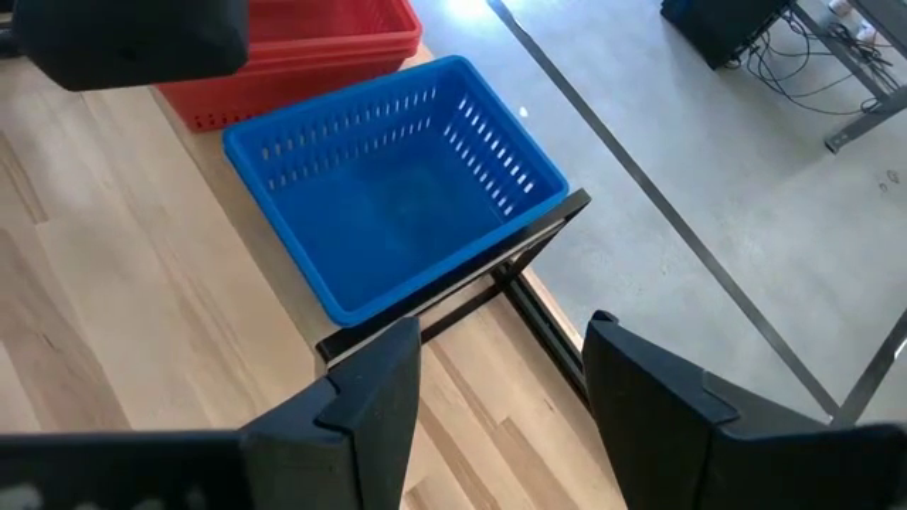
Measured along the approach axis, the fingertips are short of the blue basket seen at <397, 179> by 21.9 cm.
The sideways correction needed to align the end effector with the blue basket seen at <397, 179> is 5.8 cm to the left.
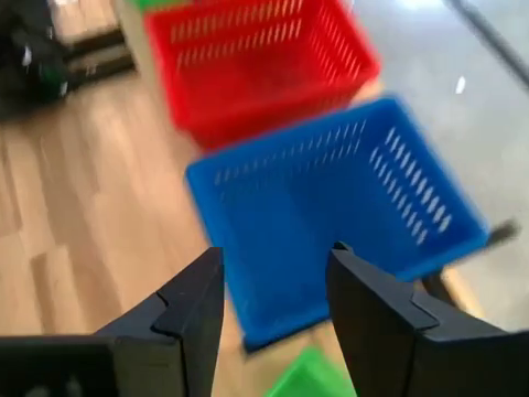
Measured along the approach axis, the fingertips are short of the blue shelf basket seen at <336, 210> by 16.1 cm.
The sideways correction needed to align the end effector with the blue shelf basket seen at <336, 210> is 5.9 cm to the right.
